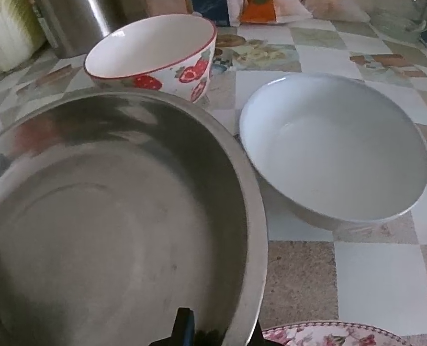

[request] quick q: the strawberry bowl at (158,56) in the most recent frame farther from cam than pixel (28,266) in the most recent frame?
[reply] yes
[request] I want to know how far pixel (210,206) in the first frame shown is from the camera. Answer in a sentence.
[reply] It's roughly 15.2 centimeters from the lens.
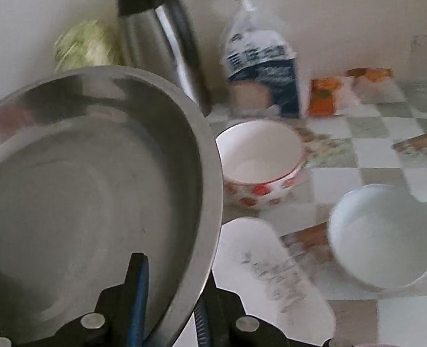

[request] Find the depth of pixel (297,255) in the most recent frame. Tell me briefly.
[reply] 31.2 centimeters.
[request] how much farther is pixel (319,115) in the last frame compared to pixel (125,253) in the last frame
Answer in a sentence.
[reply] It's 33.8 centimeters deeper.
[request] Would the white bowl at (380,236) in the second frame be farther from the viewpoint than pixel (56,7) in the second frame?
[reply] no
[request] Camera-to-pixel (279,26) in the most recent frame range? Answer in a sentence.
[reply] It's roughly 42.1 centimeters from the lens.
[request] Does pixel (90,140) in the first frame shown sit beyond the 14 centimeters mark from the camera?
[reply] yes
